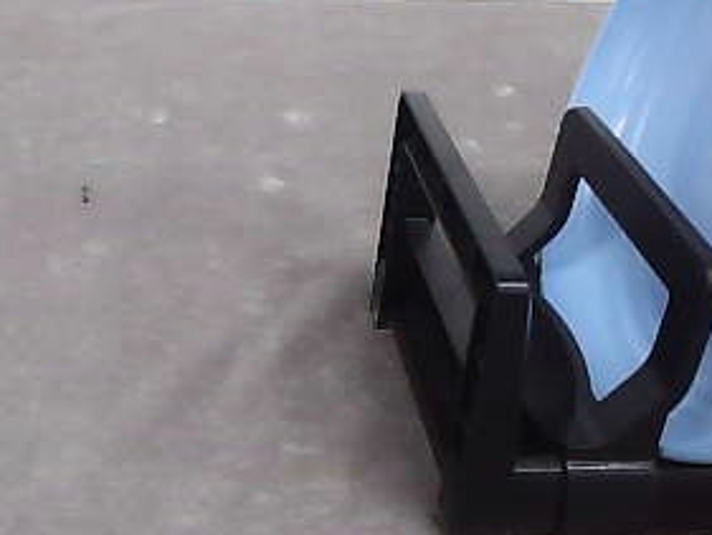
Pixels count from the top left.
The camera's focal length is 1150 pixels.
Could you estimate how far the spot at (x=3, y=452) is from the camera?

12.4 inches

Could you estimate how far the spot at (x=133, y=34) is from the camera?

25.3 inches

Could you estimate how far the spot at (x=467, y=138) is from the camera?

21.6 inches

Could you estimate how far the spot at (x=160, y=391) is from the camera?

13.8 inches

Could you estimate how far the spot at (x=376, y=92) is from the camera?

23.2 inches

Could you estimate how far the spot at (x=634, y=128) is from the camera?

15.7 inches

